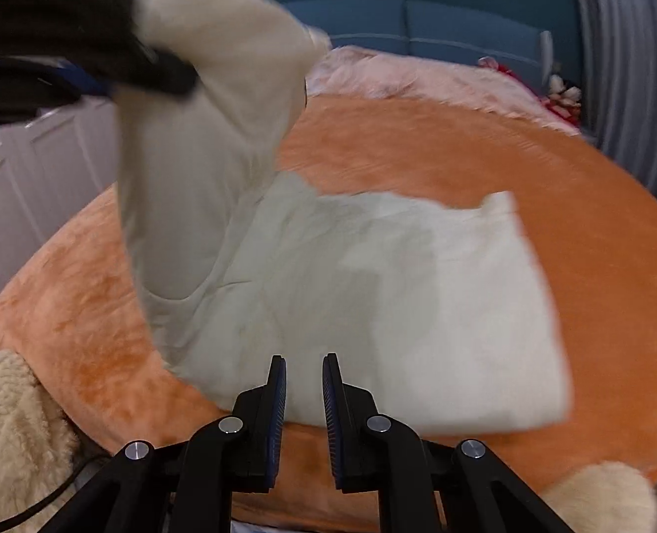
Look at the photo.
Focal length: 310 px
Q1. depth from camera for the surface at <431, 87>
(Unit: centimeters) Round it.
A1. Estimated at 125cm.

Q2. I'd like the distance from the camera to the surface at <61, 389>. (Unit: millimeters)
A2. Somewhere near 214mm.

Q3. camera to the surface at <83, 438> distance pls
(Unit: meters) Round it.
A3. About 0.21m from the camera.

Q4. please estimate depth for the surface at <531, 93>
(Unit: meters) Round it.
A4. I'd estimate 1.20m.

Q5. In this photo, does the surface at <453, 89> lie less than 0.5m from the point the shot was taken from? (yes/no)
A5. no

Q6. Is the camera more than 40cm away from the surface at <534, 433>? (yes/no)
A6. no

